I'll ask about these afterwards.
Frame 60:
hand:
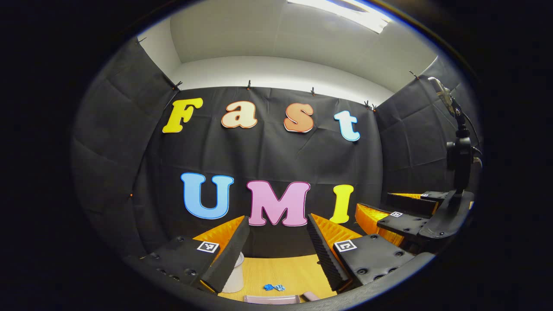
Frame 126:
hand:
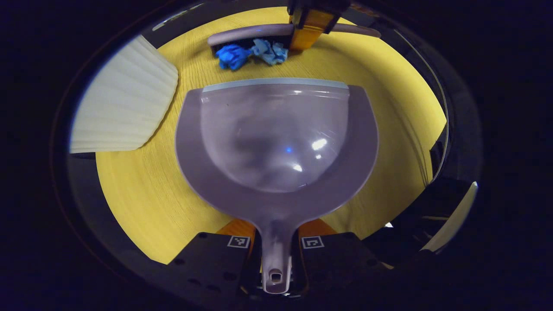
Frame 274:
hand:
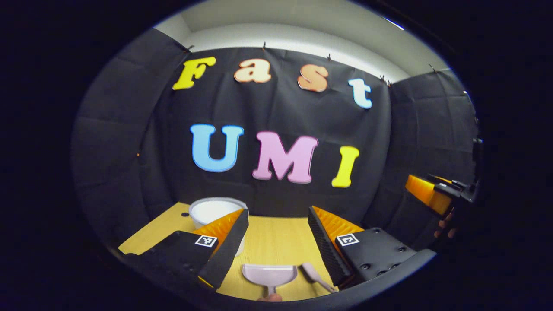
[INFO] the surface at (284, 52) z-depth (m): 0.440
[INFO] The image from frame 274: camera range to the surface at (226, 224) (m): 0.099
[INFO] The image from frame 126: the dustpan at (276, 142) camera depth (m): 0.151
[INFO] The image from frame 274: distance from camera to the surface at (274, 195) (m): 0.571
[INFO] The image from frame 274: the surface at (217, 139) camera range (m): 0.500
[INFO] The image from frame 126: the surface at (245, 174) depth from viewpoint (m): 0.149
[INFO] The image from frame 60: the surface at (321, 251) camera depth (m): 0.077
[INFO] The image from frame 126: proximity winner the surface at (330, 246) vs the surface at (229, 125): surface at (330, 246)
